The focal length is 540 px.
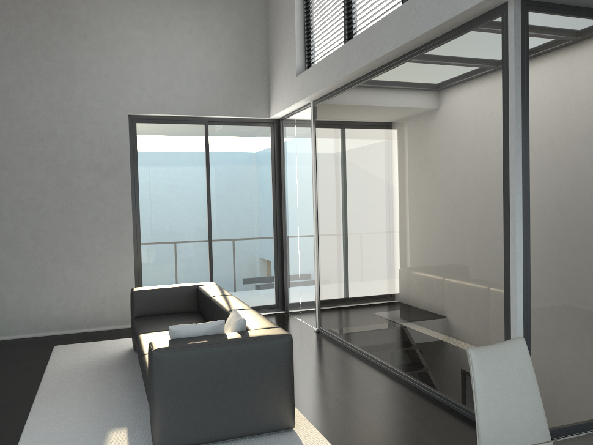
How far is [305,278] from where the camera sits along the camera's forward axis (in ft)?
22.3

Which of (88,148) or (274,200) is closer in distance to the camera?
(88,148)

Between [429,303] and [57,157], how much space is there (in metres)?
4.80

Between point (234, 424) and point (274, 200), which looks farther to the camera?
point (274, 200)

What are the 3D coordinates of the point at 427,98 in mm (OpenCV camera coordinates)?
(991, -938, 4099)

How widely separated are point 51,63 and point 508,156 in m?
5.53

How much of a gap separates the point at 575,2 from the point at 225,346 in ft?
9.93

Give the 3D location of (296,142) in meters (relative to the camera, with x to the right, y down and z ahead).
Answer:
(0.00, -1.01, 6.93)

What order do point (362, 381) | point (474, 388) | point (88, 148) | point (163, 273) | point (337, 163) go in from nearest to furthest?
1. point (474, 388)
2. point (362, 381)
3. point (337, 163)
4. point (88, 148)
5. point (163, 273)

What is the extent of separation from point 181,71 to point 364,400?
15.9 feet

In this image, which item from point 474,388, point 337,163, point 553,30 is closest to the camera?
point 474,388

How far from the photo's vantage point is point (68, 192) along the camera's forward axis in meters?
6.63

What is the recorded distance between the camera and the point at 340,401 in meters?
4.15

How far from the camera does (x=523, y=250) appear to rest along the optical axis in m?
3.28

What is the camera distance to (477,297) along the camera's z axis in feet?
11.9

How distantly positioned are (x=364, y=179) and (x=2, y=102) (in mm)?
4367

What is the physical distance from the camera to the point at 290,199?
7.26 m

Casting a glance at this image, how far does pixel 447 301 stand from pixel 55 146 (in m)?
5.01

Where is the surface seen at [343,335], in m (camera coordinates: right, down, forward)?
(0.50, 1.20, 5.73)

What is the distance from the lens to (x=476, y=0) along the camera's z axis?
330cm

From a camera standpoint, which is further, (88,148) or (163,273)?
(163,273)

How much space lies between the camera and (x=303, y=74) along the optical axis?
6.14 metres

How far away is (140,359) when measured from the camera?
4304mm
